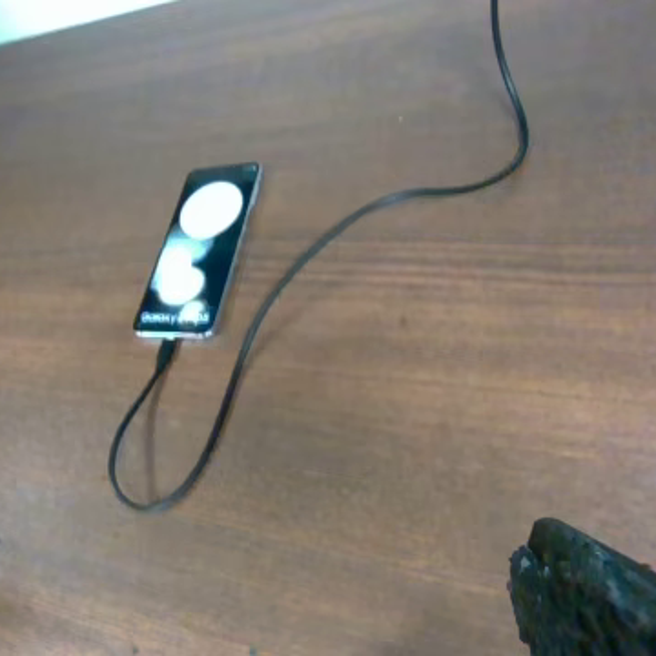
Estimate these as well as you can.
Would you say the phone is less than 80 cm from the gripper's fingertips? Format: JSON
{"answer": true}

